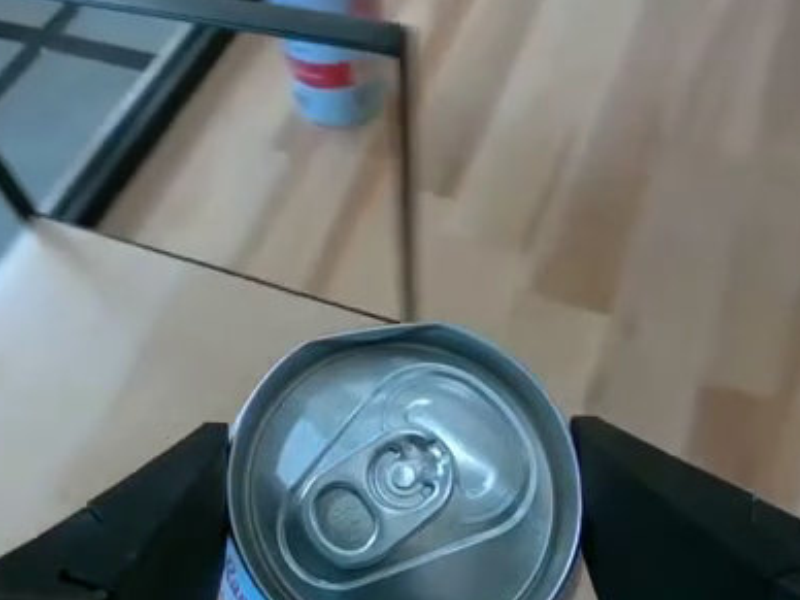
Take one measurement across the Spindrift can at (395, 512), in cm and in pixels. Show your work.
Actual size ≈ 5.1 cm
Opposite edges: (231, 512), (580, 512)
Size in pixels = 580 - 231 = 349 px
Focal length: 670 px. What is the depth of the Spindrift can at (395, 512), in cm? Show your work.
Distance = focal length * actual size / size in pixels = 670 * 5.1 / 349 = 9.8 cm
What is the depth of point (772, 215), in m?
0.33
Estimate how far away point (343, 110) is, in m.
0.38
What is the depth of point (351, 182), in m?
0.37
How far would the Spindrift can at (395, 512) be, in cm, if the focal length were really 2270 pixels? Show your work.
Distance = focal length * actual size / size in pixels = 2270 * 5.1 / 349 = 33.2 cm
